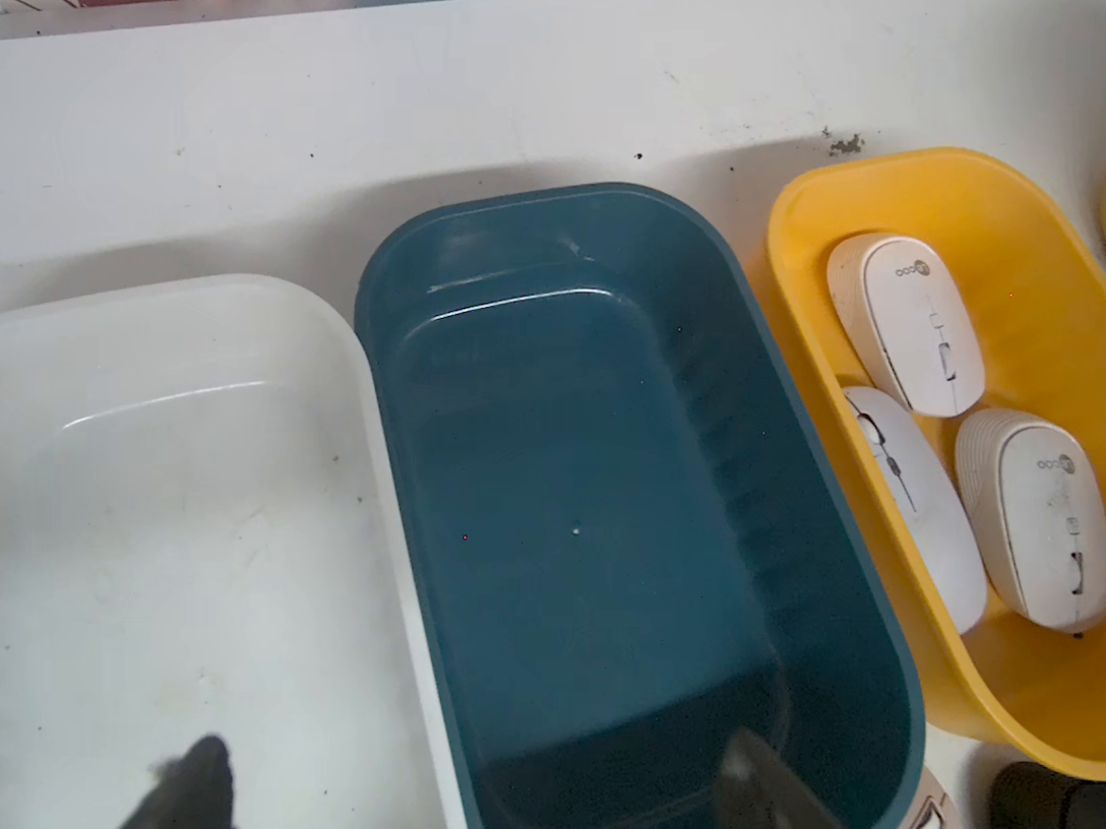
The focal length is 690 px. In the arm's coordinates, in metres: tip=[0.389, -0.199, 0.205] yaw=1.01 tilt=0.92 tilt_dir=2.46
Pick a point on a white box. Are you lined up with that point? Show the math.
White box: at (134, 521)
Spot straight below the gripper: (394, 741)
Gap right in the image ~ -0.108 m
Gap up in the image ~ 0.075 m
Image right, in the arm's axes = (cos(yaw), sin(yaw)) = (cos(1.01), sin(1.01)) = (0.532, 0.847)
Image up, in the arm's axes = (-sin(yaw), cos(yaw)) = (-0.847, 0.532)
Move = gap right * image right + gap up * image up = -0.108 * (0.532, 0.847) + 0.075 * (-0.847, 0.532) = (-0.121, -0.052) m
New position = tip + move = (0.389, -0.199) + (-0.121, -0.052) = (0.268, -0.251) m
Length of the move = sqrt((-0.121)**2 + (-0.052)**2) = 0.132 m
Lined up (within 0.02 m)? 0.132 >= 0.02, so no
